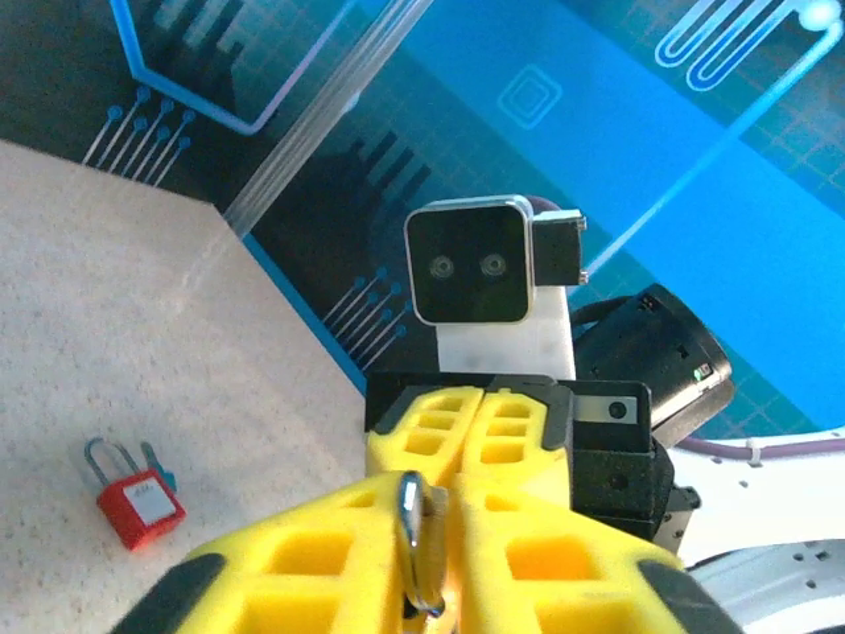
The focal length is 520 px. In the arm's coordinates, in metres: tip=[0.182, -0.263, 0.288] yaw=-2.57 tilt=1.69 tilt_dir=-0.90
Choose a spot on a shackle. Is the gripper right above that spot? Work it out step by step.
Shackle: pixel (417, 535)
Where the gripper would land: (429, 505)
Gap right in the image ≈ -0.004 m
Gap up in the image ≈ -0.012 m
Image right, in the arm's axes = (cos(yaw), sin(yaw)) = (cos(-2.57), sin(-2.57)) = (-0.841, -0.541)
Image up, in the arm's axes = (-sin(yaw), cos(yaw)) = (0.541, -0.841)
Move = gap right × image right + gap up × image up = -0.004 × (-0.841, -0.541) + (-0.012) × (0.541, -0.841) = (-0.003, 0.012) m
Target = tip + move = (0.182, -0.263) + (-0.003, 0.012) = (0.179, -0.251) m
Length of the move = √((-0.003)² + 0.012²) = 0.012 m
Lined up (within 0.02 m)? 0.012 < 0.02, so yes
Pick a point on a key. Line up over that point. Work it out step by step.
Key: pixel (155, 464)
Where the gripper would land: (429, 505)
Gap right in the image ≈ -0.040 m
Gap up in the image ≈ 0.272 m
Image right, in the arm's axes = (cos(yaw), sin(yaw)) = (cos(-2.57), sin(-2.57)) = (-0.841, -0.541)
Image up, in the arm's axes = (-sin(yaw), cos(yaw)) = (0.541, -0.841)
Move = gap right × image right + gap up × image up = -0.040 × (-0.841, -0.541) + 0.272 × (0.541, -0.841) = (0.181, -0.207) m
Target = tip + move = (0.182, -0.263) + (0.181, -0.207) = (0.363, -0.470) m
Length of the move = √(0.181² + (-0.207)²) = 0.275 m
Lined up before moving (within 0.02 m)? 0.275 ≥ 0.02, so no
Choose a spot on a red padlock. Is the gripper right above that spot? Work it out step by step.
Red padlock: pixel (136, 505)
Where the gripper would land: (429, 505)
Gap right in the image ≈ -0.031 m
Gap up in the image ≈ 0.212 m
Image right, in the arm's axes = (cos(yaw), sin(yaw)) = (cos(-2.57), sin(-2.57)) = (-0.841, -0.541)
Image up, in the arm's axes = (-sin(yaw), cos(yaw)) = (0.541, -0.841)
Move = gap right × image right + gap up × image up = -0.031 × (-0.841, -0.541) + 0.212 × (0.541, -0.841) = (0.141, -0.162) m
Target = tip + move = (0.182, -0.263) + (0.141, -0.162) = (0.323, -0.425) m
Length of the move = √(0.141² + (-0.162)²) = 0.215 m
Lined up (within 0.02 m)? 0.215 ≥ 0.02, so no
